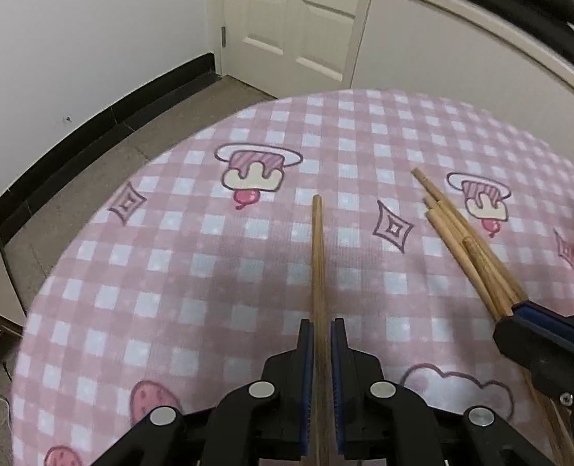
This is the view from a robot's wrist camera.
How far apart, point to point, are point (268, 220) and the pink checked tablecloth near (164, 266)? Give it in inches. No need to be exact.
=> 2 in
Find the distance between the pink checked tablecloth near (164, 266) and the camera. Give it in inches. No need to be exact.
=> 6 in
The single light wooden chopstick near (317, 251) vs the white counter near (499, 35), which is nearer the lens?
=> the single light wooden chopstick
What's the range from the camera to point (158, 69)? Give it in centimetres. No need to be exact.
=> 127 cm
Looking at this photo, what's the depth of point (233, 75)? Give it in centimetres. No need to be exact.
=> 146 cm
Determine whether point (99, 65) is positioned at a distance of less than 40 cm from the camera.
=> no
